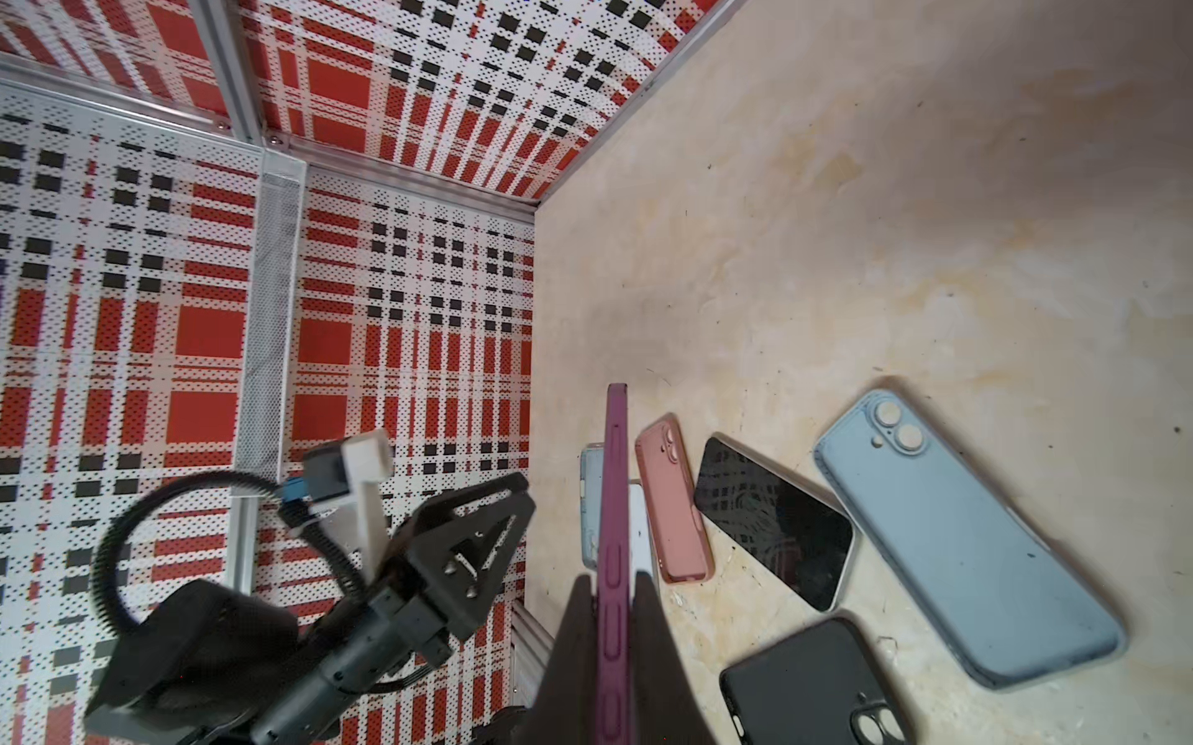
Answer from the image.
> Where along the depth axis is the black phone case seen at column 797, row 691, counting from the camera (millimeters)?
313 mm
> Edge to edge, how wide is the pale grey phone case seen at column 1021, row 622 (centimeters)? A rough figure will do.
7 cm
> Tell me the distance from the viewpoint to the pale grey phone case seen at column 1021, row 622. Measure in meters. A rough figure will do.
0.21 m
